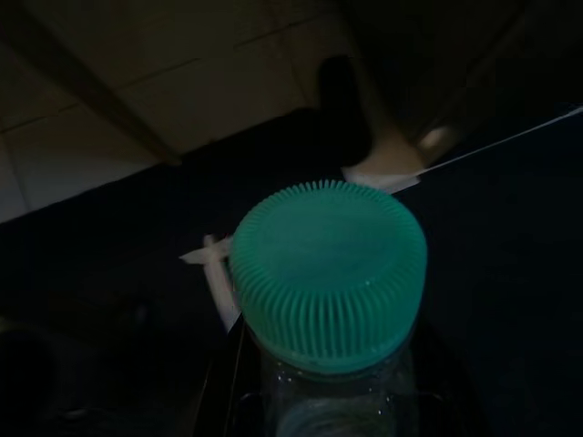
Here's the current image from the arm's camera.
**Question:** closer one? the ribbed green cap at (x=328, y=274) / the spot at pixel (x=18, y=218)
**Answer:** ribbed green cap at (x=328, y=274)

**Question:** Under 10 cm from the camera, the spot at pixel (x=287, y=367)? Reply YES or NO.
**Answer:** YES.

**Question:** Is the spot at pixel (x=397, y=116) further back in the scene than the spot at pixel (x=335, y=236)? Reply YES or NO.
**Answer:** YES.

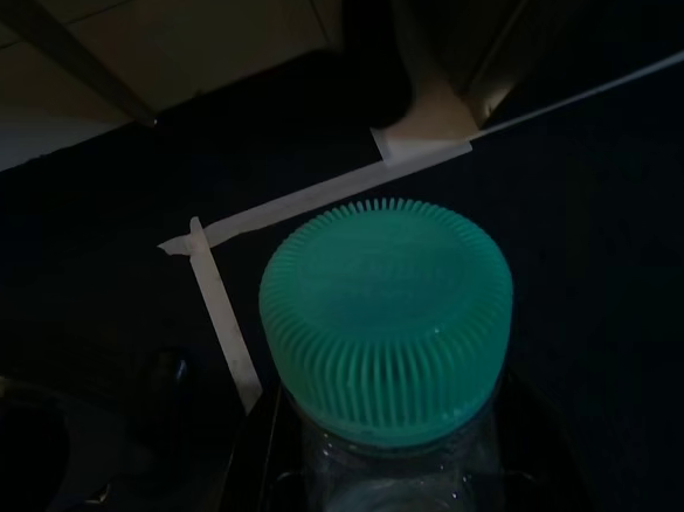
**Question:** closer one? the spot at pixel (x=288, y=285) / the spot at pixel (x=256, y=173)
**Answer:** spot at pixel (x=288, y=285)

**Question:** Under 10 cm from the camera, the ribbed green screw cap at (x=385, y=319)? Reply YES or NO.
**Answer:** YES.

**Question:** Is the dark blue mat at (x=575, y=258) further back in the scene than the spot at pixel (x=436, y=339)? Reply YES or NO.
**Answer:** YES.

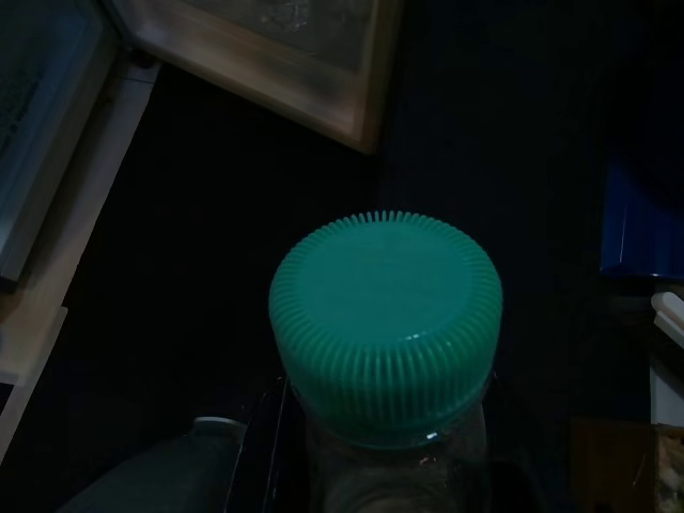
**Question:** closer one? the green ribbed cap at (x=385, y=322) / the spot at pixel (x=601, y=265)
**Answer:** green ribbed cap at (x=385, y=322)

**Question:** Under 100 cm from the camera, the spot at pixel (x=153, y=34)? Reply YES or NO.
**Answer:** YES.

